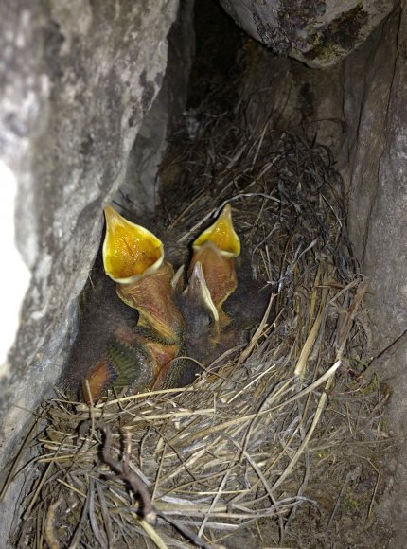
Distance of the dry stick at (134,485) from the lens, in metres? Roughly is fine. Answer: approx. 0.36 m
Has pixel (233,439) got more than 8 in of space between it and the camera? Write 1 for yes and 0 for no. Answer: 1
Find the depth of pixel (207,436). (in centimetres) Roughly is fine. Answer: approx. 42 cm
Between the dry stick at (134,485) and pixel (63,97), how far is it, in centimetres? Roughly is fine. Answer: approx. 16 cm
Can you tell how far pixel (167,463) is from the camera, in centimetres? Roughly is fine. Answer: approx. 41 cm
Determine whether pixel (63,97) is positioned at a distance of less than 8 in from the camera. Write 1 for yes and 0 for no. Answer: 0
